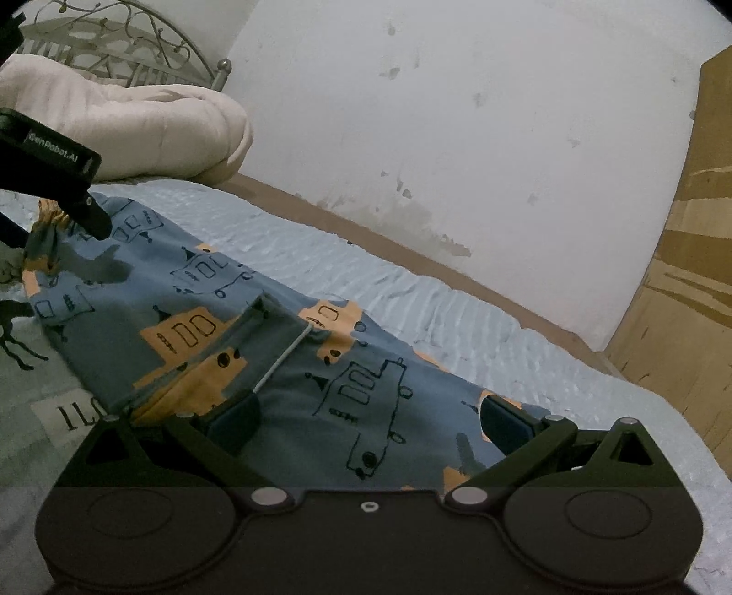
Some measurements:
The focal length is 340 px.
**Question:** Tell me the distance from the viewpoint to the surface at (103,262). (in inches) A rough figure will do.
**Answer:** Roughly 7 inches.

**Question:** Find the distance between the surface at (170,116) and the surface at (471,275). (in inches) A rough figure will do.
**Answer:** My estimate is 48 inches.

**Question:** Please tell me the depth of the surface at (170,116) as seen from the camera. (in inches) A rough figure will do.
**Answer:** The surface at (170,116) sits about 20 inches away.

